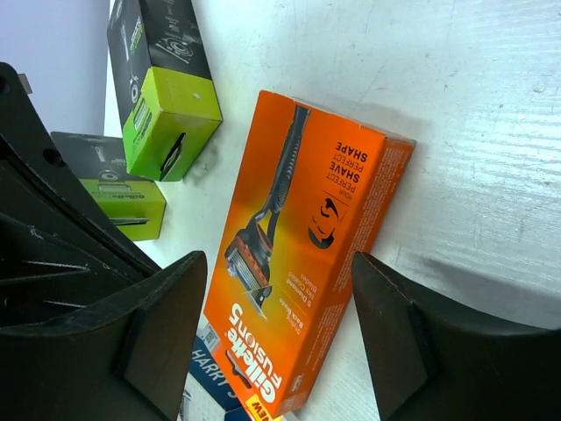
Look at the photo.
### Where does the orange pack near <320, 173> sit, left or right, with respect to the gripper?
right

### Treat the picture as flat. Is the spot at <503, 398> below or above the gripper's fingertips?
below

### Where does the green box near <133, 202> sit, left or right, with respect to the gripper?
left

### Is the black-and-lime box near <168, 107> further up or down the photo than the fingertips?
up

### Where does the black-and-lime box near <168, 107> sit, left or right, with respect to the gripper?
left

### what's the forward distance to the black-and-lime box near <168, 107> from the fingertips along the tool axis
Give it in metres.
0.151 metres

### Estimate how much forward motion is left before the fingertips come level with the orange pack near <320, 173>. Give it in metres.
0.045 metres

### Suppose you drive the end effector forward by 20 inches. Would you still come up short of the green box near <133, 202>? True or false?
false

